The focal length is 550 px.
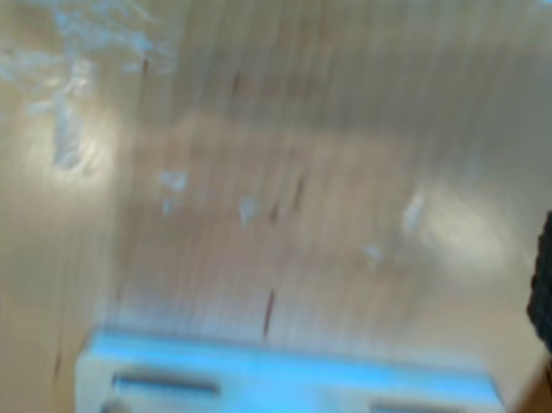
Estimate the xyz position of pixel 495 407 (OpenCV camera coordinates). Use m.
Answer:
(0.075, 0.069, 0.191)

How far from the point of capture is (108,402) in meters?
0.191

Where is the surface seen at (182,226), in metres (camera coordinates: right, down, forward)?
(-0.027, 0.006, 0.159)

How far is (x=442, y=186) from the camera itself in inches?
6.10

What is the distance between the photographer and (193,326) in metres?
0.181

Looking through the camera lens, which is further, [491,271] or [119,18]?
[491,271]

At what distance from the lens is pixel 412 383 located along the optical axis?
0.629ft

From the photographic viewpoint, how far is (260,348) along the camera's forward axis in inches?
7.39

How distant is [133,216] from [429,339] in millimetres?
103

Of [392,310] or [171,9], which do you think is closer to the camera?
[171,9]

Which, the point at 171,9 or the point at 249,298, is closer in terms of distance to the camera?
the point at 171,9

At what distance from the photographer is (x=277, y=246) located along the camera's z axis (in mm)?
163

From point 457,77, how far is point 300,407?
0.122 meters

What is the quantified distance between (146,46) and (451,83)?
0.076 metres

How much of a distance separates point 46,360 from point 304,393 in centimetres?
8.8

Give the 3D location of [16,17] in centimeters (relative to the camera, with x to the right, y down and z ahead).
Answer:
(-6.1, -4.5, 13.2)

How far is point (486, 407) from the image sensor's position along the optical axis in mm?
190

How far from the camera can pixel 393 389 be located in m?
0.191

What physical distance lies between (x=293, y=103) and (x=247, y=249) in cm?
4.7

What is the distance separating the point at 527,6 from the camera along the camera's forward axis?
13.2 cm
